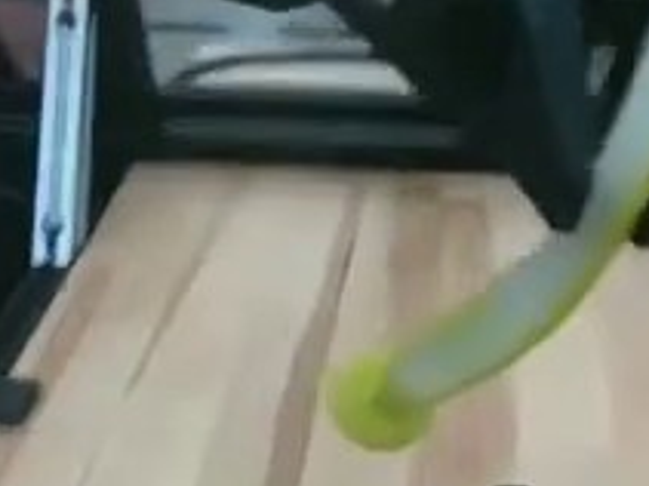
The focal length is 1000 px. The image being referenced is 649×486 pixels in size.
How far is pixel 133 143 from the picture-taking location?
2.249 ft

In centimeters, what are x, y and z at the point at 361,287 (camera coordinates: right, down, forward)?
(2.2, 2.5, 56.9)

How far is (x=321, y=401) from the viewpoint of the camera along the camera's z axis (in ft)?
1.614

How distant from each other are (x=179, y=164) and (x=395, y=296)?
0.205 meters

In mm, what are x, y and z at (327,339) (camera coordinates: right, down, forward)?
(3, 50, 532)

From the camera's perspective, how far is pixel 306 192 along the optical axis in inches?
25.94

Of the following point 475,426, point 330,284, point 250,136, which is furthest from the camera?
point 250,136

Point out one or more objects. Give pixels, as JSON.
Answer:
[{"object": "brush", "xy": [616, 139]}]

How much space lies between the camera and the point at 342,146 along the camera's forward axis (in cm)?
66.6

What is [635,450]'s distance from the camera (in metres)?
0.439

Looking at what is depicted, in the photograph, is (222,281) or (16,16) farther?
(16,16)

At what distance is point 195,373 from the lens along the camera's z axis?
0.520m

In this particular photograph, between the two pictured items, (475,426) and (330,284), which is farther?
(330,284)

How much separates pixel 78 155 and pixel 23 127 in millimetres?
101

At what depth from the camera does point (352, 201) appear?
645 millimetres

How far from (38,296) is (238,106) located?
0.636 feet

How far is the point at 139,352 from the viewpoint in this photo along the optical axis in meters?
0.539

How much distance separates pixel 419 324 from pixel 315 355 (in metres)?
0.057
